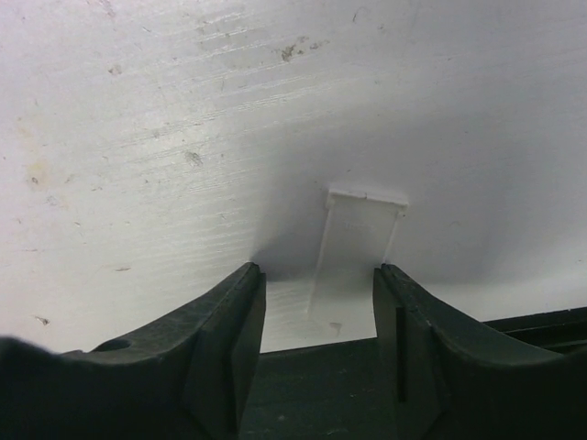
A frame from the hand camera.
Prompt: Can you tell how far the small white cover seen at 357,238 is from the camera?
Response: 14.0 cm

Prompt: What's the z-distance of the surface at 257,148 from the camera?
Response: 12.5 cm

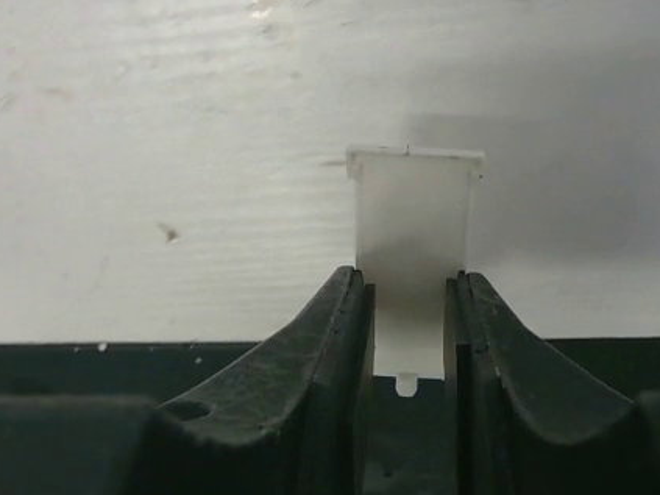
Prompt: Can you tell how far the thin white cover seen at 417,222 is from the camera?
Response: 13.9 cm

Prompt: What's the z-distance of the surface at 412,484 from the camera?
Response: 22.5 cm

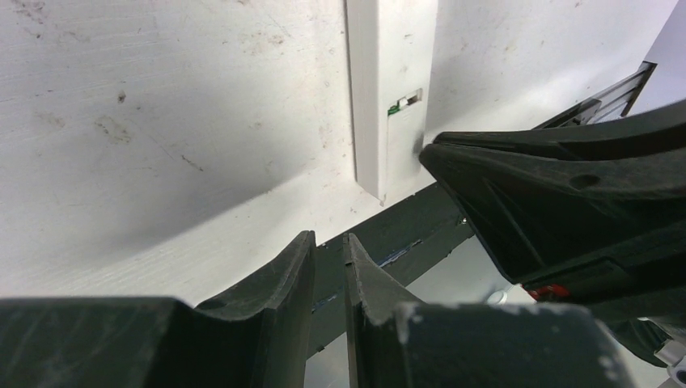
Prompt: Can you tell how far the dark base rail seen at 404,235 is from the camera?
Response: 29.6 cm

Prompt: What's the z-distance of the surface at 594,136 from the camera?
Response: 14.2 cm

